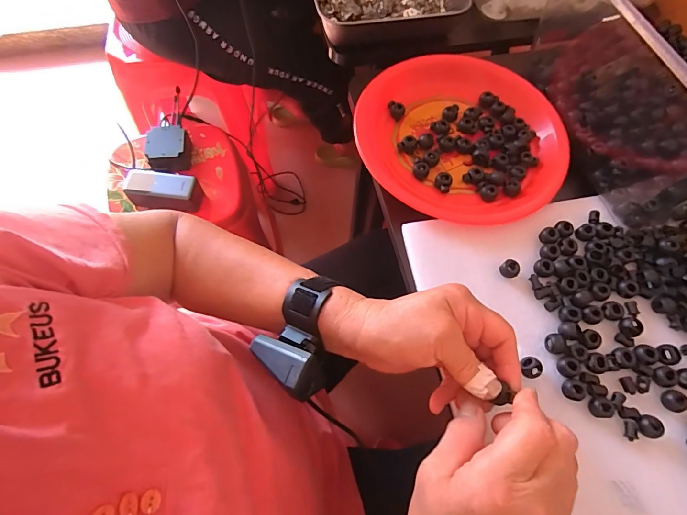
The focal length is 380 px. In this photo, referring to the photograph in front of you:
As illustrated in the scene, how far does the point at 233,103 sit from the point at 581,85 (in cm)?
73.3

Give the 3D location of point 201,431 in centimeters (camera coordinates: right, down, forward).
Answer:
(-9.3, 11.4, 24.8)

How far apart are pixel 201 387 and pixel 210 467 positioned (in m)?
0.05

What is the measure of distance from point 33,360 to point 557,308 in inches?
15.19

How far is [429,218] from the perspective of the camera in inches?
14.91

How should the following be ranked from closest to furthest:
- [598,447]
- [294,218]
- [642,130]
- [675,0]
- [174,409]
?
[174,409] < [598,447] < [642,130] < [675,0] < [294,218]

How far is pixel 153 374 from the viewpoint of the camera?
0.795 ft

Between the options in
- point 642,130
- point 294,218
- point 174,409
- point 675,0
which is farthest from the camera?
point 294,218

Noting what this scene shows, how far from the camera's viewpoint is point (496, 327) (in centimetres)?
27.3

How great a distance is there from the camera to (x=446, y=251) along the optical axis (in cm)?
37.5

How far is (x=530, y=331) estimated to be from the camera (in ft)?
1.12

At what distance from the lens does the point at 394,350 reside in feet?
0.89

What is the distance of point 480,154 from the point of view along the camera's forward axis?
41.2 cm

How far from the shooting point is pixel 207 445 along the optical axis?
0.812ft

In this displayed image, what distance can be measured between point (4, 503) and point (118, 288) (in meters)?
0.14

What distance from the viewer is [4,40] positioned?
55.10 inches

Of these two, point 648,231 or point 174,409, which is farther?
point 648,231

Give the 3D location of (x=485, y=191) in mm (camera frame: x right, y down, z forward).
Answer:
(150, -70, 399)

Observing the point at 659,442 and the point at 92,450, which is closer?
the point at 92,450

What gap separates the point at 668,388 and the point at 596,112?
0.946ft

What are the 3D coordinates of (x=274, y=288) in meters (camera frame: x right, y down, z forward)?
(-0.059, 0.027, 0.324)

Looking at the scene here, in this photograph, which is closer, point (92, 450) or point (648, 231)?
point (92, 450)

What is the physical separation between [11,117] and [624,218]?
6.630 ft
